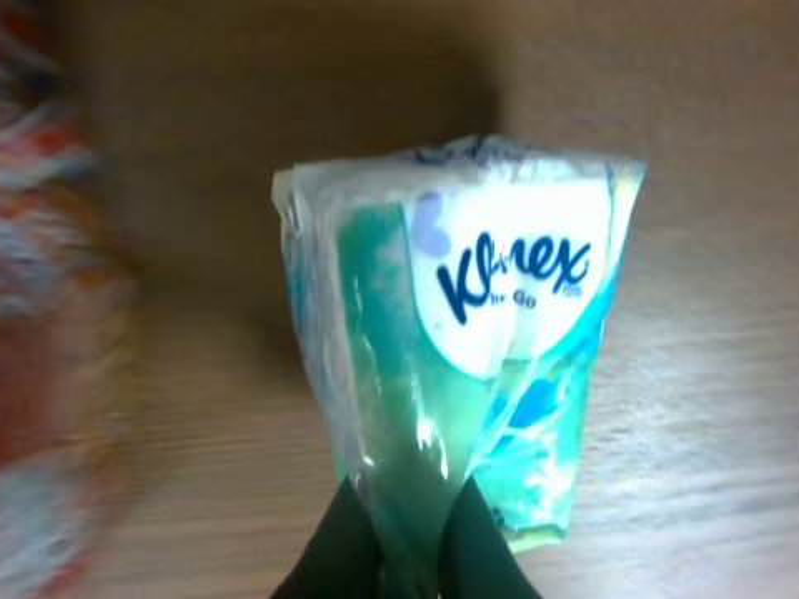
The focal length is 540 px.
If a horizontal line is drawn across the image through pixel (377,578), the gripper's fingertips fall above it.
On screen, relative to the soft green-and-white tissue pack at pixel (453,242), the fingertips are lower.
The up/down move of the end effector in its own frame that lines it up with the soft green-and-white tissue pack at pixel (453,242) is 49 mm up.
